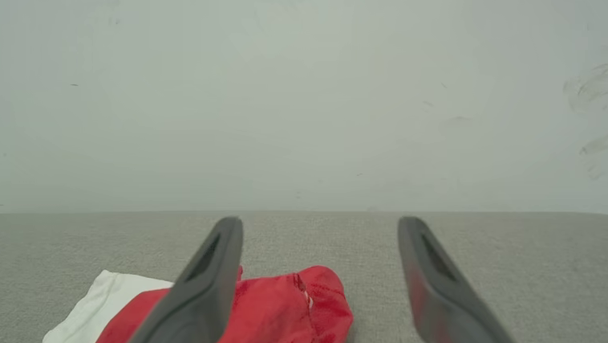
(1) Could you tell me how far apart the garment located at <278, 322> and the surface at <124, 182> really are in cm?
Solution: 63.9 centimeters.
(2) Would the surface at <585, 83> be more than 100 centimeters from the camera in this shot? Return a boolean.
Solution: False
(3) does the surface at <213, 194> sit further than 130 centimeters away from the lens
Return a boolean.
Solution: False
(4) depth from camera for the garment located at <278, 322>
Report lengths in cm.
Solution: 21.5 centimeters.
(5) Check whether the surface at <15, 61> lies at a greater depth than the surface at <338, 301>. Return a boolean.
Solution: True
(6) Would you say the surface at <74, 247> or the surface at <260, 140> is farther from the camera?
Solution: The surface at <260, 140>.
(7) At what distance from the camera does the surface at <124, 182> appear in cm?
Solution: 75.9 centimeters.
